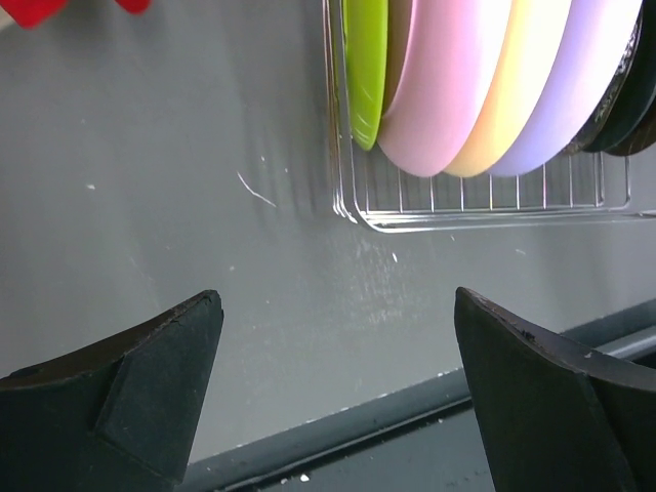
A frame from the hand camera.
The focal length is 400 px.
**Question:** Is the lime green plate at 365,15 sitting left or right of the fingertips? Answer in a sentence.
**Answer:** To bring the tool in line with the lime green plate at 365,15, nudge it right.

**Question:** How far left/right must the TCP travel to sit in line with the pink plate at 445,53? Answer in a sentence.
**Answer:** The lateral shift required before the jaws line up with the pink plate at 445,53 is 0.048 metres right.

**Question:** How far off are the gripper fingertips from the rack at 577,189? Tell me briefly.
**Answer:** Distance from the fingertips to the rack at 577,189: 0.377 metres.

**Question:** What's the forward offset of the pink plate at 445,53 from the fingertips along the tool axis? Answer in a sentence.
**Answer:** Looking down the gripper's axis, the fingertips are behind the pink plate at 445,53 by 0.099 metres.

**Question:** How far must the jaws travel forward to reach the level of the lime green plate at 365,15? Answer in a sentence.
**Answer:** The forward distance from the fingertips along the tool axis to the lime green plate at 365,15 is 0.132 metres.

